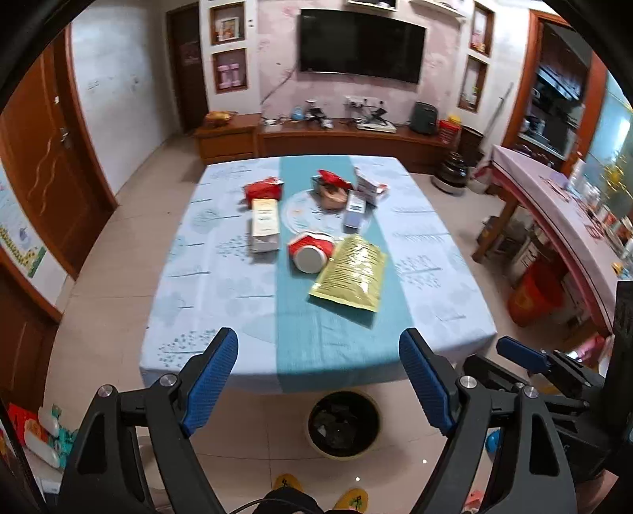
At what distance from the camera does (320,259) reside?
1.381 ft

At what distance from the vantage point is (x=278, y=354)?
1.121 ft

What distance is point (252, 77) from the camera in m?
1.475

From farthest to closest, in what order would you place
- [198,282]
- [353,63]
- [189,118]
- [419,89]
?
[189,118] > [419,89] > [353,63] > [198,282]

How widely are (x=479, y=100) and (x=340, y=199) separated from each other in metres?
2.453

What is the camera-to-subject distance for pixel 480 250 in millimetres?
1312

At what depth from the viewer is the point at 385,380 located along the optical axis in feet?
1.398

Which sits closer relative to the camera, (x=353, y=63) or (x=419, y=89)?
(x=353, y=63)

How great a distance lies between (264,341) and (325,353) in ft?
0.310

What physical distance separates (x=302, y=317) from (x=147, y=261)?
1.378m

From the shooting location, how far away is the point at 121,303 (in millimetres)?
1077

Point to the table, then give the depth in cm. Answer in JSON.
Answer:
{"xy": [222, 285], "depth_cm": 41.5}

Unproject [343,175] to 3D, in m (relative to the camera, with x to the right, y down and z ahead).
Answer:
(0.082, -0.264, 0.660)

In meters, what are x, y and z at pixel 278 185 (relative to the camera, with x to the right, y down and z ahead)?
(-0.087, -0.194, 0.547)

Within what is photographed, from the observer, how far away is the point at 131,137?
5.791 feet

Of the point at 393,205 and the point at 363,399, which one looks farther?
the point at 363,399

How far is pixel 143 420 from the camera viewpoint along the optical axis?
0.057 m

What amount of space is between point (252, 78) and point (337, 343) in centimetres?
206.2
